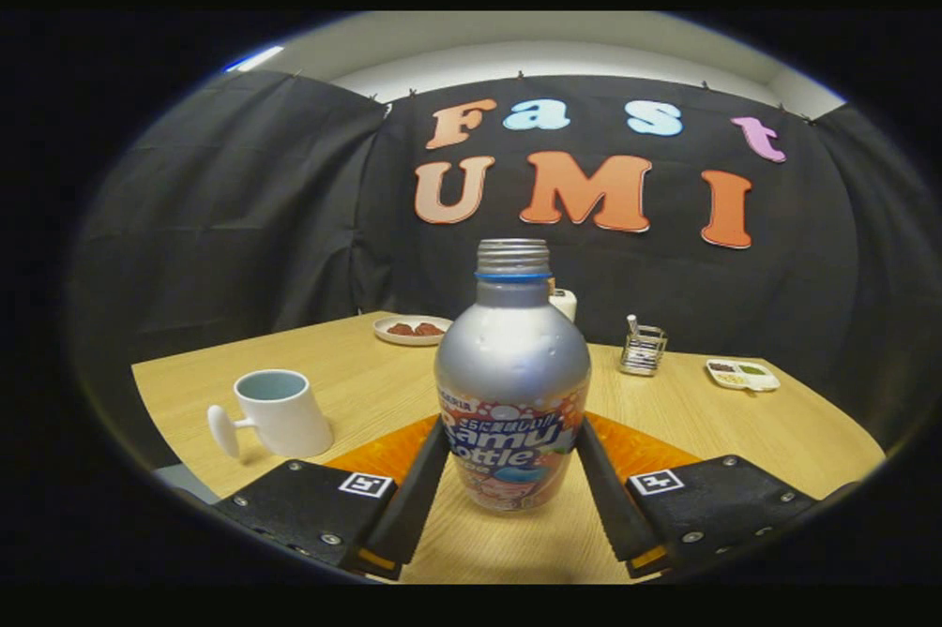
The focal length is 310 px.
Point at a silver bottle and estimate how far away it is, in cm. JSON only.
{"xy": [514, 357], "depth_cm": 10.0}
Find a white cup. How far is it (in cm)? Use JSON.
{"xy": [281, 432], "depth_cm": 17.6}
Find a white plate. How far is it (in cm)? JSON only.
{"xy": [760, 383], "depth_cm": 42.7}
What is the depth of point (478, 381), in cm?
10.1
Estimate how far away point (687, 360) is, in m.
0.603
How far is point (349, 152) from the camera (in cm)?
79.1
